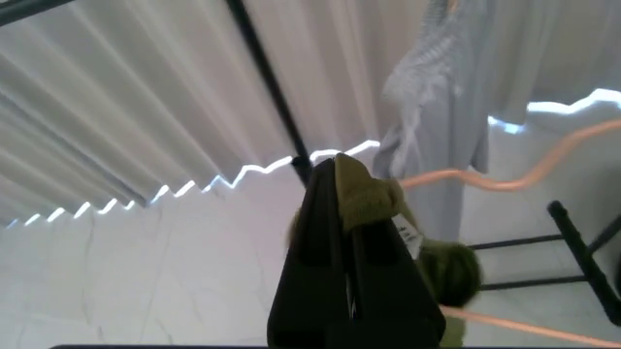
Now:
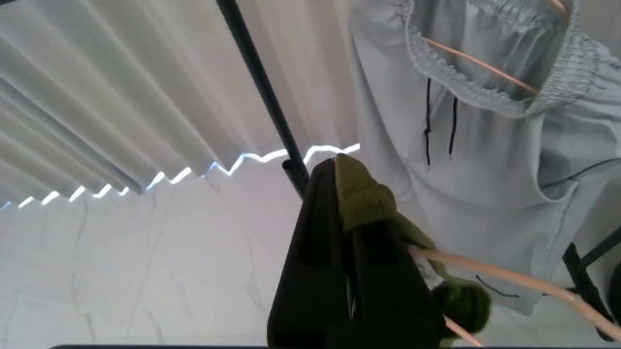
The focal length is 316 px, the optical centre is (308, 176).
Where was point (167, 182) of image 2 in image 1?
[171, 196]
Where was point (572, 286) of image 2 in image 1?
[580, 274]
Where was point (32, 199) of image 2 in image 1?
[38, 216]
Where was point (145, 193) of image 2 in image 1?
[150, 206]
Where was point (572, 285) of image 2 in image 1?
[580, 273]
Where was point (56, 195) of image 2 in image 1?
[62, 212]
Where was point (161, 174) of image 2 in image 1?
[165, 187]
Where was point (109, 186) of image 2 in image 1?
[114, 201]
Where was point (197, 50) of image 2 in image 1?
[199, 62]
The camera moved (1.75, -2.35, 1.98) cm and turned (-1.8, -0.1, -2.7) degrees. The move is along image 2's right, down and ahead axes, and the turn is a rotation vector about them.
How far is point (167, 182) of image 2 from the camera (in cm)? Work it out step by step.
Same point in image 1: (171, 196)
Lens distortion: small
With the camera's turn undone = (171, 196) rotated by (1.8, 0.1, 2.7) degrees = (171, 180)
Shift in x = 171 - 167 = 4 px, too small to triangulate
Depth ≈ 173.9 cm
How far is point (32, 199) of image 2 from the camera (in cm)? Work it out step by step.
Same point in image 1: (38, 216)
Lens distortion: small
With the camera's turn undone = (38, 216) rotated by (1.8, 0.1, 2.7) degrees = (38, 193)
Shift in x = 38 - 32 = 6 px, too small to triangulate
Depth ≈ 190.1 cm
